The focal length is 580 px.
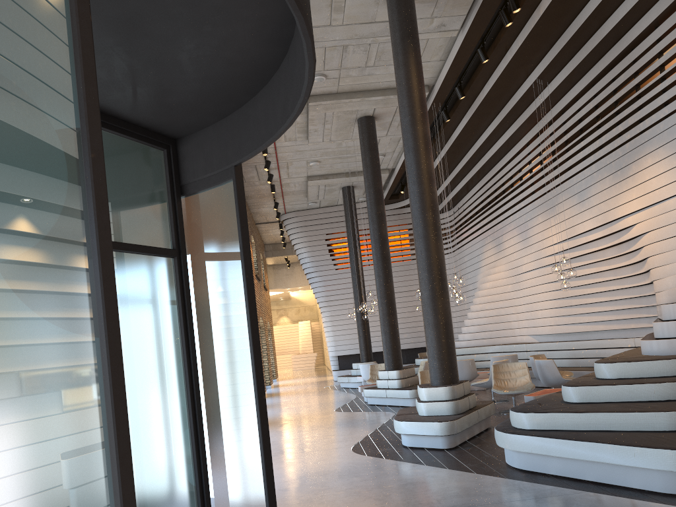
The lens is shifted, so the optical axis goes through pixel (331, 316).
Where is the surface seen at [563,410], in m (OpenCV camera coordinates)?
(2.16, 0.88, 5.41)

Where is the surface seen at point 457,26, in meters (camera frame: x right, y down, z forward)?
(1.94, -4.44, 8.91)

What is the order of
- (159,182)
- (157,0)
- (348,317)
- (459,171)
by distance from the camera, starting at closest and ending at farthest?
1. (157,0)
2. (159,182)
3. (459,171)
4. (348,317)

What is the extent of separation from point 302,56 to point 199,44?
0.48 meters

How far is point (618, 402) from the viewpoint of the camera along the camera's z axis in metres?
5.52

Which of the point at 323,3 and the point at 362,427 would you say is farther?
the point at 362,427

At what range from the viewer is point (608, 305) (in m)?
10.7

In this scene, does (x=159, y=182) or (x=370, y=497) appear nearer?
(x=159, y=182)

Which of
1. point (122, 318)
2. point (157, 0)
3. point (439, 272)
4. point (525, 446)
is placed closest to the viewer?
point (157, 0)

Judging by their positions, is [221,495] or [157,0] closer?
[157,0]

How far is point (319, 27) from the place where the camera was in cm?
851

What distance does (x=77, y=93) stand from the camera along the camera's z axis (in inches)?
38.6

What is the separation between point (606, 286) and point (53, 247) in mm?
11086

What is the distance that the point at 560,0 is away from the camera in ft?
26.4

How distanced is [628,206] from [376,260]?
478 centimetres

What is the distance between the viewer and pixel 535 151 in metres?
12.3

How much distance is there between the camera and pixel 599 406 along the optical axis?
17.9 ft

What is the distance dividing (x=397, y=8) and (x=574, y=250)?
5.72 metres

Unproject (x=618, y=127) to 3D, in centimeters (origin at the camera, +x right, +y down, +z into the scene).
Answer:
(442, -292, 897)

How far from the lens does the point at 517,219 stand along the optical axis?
1338 centimetres

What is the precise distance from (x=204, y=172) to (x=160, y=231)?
0.43 meters

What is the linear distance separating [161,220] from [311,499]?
3.10 metres

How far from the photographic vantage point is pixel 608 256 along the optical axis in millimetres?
10100
